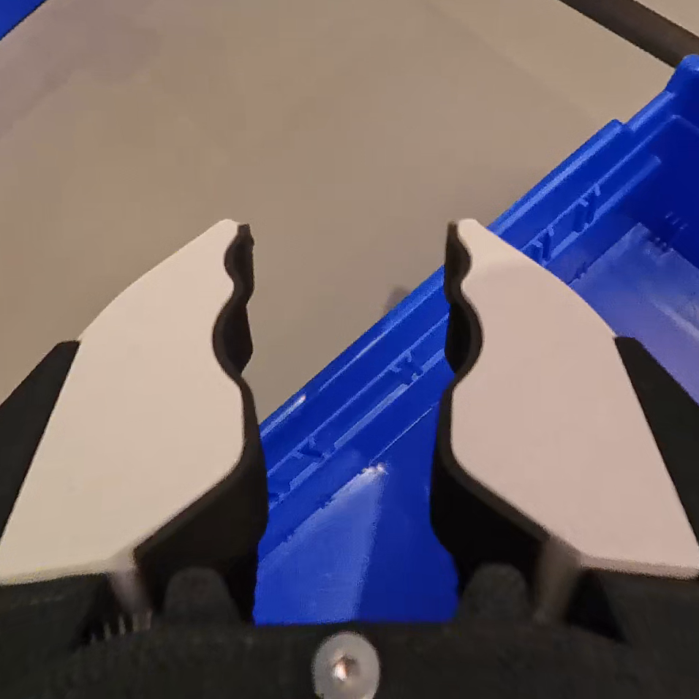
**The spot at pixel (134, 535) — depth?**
It's about 6.9 cm away.

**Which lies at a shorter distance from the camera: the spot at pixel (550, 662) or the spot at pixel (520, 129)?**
The spot at pixel (550, 662) is closer.

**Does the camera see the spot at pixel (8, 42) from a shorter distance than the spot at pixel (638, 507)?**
no

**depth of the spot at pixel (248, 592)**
Close to 28.4 cm.

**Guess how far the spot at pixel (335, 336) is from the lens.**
30.6 cm or so.

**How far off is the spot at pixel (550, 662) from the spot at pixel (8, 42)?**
About 52.2 cm apart.

